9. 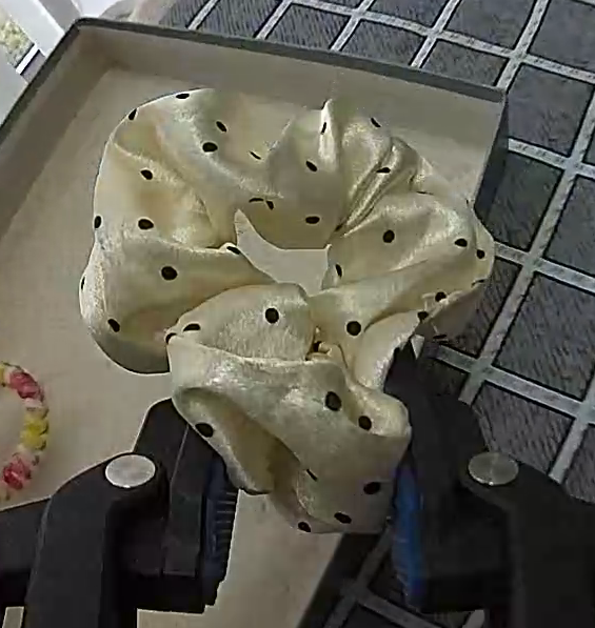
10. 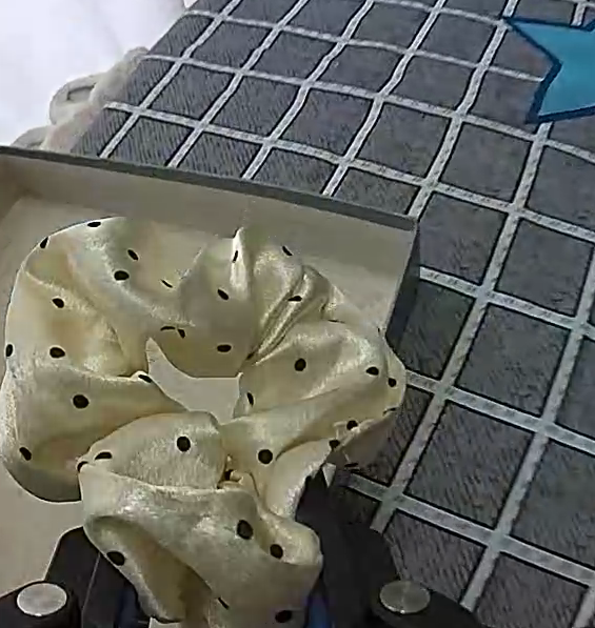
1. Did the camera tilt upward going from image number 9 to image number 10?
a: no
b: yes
b: yes
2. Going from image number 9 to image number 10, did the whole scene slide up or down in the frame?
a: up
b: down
b: down
